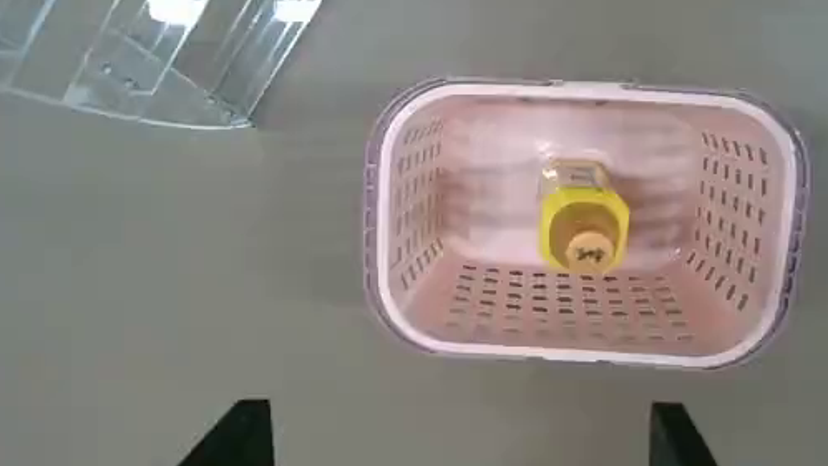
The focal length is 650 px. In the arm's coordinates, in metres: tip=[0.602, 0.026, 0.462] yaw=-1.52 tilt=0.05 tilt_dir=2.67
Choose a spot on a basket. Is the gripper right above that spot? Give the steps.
Basket: at (400, 294)
Spot straight below the gripper: (510, 173)
Offset right in the image ≈ -0.078 m
Offset up in the image ≈ -0.070 m
Image right, in the arm's axes = (cos(yaw), sin(yaw)) = (cos(-1.52), sin(-1.52)) = (0.051, -0.999)
Image up, in the arm's axes = (-sin(yaw), cos(yaw)) = (0.999, 0.051)
Move = offset right × image right + offset up × image up = -0.078 × (0.051, -0.999) + (-0.070) × (0.999, 0.051) = (-0.074, 0.074) m
New position = tip + move = (0.602, 0.026) + (-0.074, 0.074) = (0.528, 0.100) m
Length of the move = √((-0.074)² + 0.074²) = 0.105 m
Lined up (within 0.02 m)? 0.105 ≥ 0.02, so no
